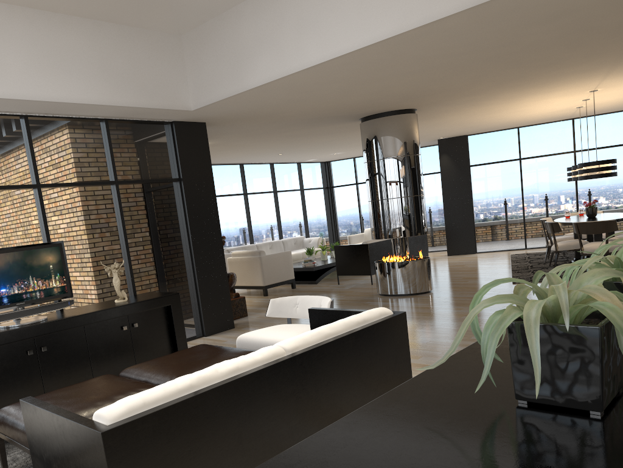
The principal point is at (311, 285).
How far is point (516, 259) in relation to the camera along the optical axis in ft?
34.9

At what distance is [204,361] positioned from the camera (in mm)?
3838

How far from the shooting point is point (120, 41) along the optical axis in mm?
5504

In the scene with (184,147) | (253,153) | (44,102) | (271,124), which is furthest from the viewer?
(253,153)

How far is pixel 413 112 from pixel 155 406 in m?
6.81

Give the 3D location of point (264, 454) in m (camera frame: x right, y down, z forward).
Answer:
(-0.22, 0.79, 2.52)

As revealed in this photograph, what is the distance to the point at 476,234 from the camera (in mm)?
12662

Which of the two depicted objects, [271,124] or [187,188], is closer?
[187,188]

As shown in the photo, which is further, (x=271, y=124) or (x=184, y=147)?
(x=271, y=124)

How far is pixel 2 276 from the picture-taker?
4862 millimetres

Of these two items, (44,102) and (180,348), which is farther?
(180,348)

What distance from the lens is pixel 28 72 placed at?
15.9ft

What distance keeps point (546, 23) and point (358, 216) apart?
1039 centimetres

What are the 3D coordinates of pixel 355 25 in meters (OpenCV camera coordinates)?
(0.36, -2.18, 4.50)

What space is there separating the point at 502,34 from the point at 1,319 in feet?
16.7

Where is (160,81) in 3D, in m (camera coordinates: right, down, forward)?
(-1.65, -2.21, 5.85)

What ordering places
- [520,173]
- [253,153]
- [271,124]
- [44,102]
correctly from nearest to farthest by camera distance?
1. [44,102]
2. [271,124]
3. [253,153]
4. [520,173]

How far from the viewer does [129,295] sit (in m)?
6.29

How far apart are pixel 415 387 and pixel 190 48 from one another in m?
5.87

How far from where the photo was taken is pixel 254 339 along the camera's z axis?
4.65 metres

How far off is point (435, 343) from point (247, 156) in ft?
24.1

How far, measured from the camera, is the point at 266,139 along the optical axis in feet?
30.2

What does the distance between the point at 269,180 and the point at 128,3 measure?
8.11 m
